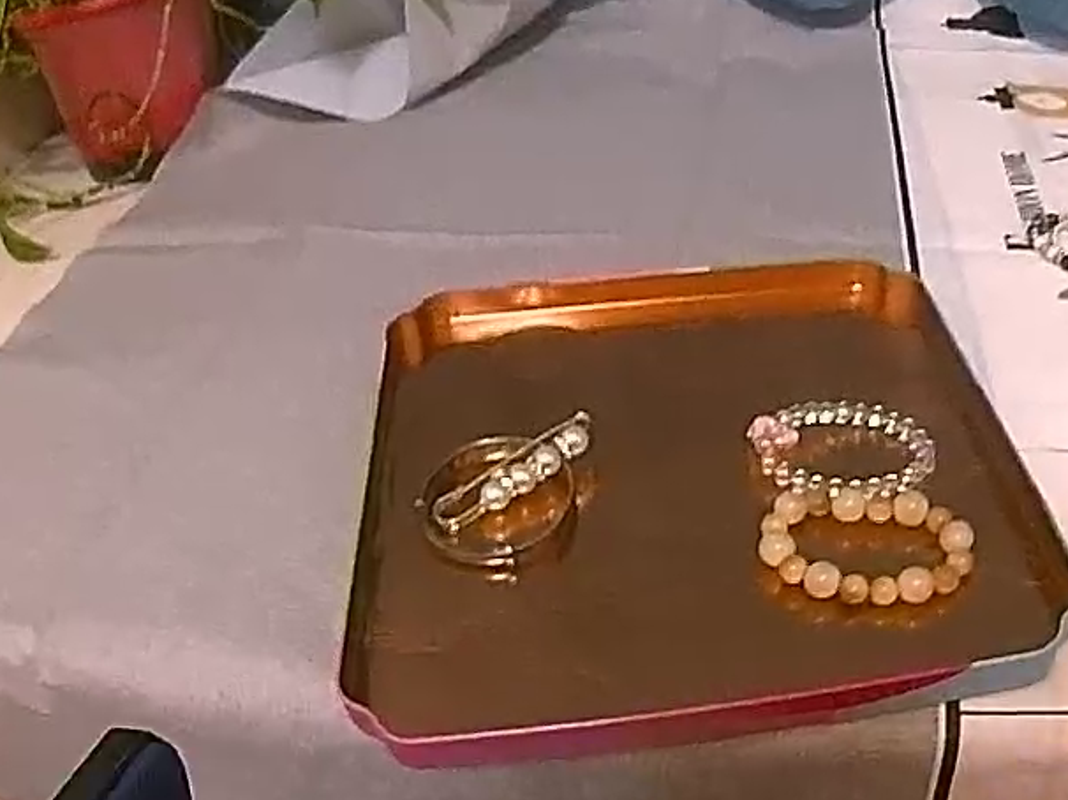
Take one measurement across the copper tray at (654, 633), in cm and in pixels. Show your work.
Physical size ≈ 25.8 cm
Edge pixels: (358, 537), (1028, 476)
Apparent size = √((1028 − 358)² + (537 − 476)²) = 673 px
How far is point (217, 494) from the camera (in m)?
0.436
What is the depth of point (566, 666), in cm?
35.9
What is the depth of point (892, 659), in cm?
34.8
